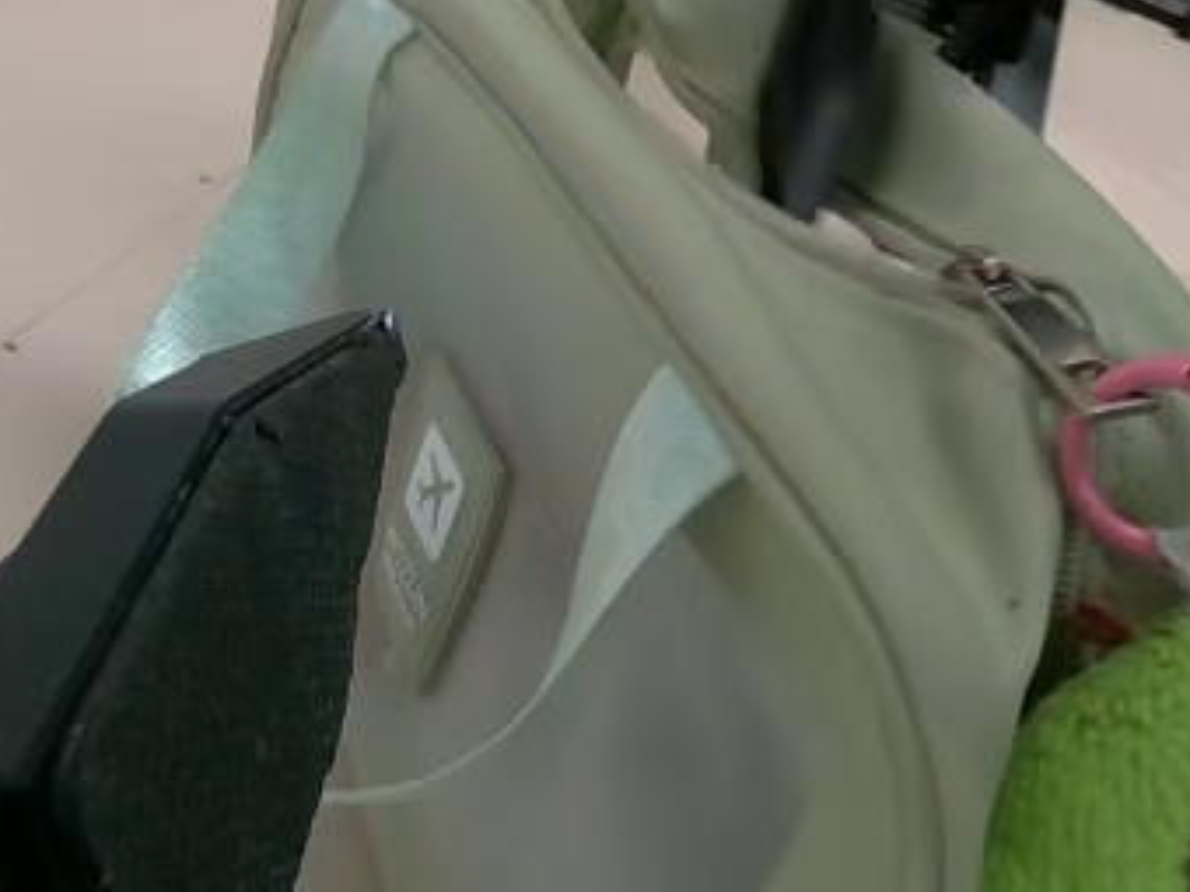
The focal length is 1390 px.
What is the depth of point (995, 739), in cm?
15.2
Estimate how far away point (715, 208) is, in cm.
19.7
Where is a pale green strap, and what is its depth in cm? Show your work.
Pixel: (243, 292)
Opposite edges: (239, 184), (338, 236)
Size in the image = √((338 − 239)² + (236 − 184)²) = 112 px
Real size ≈ 2.0 cm
Depth = focal length × real size / size in the image = 1390 × 2.0 / 112 = 24.8 cm
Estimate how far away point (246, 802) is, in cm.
7.1
